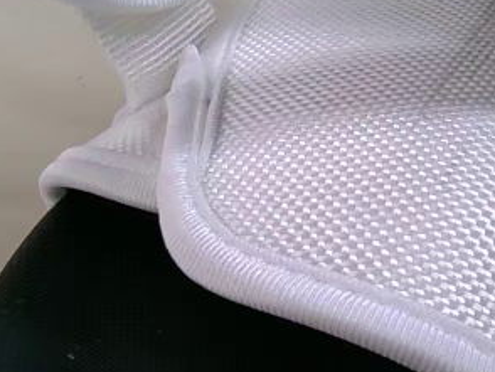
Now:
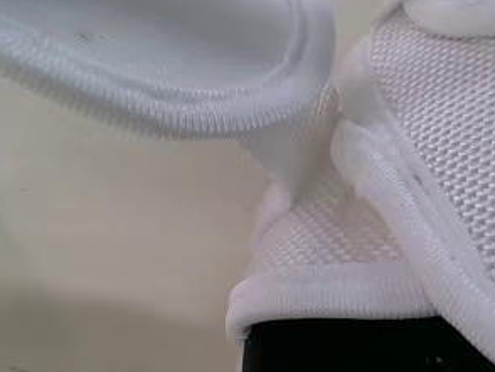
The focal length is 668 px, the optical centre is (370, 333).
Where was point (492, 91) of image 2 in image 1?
moved
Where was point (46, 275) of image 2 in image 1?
out of view
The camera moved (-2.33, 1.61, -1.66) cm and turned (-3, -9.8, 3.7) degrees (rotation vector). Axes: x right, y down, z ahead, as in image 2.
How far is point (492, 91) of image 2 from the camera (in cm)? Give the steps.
Match in image 1: it moved, so can't triangulate
Depth ≈ 9.1 cm
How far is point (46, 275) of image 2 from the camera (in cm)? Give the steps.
Match in image 1: out of view, so can't triangulate
Depth ≈ 13.2 cm
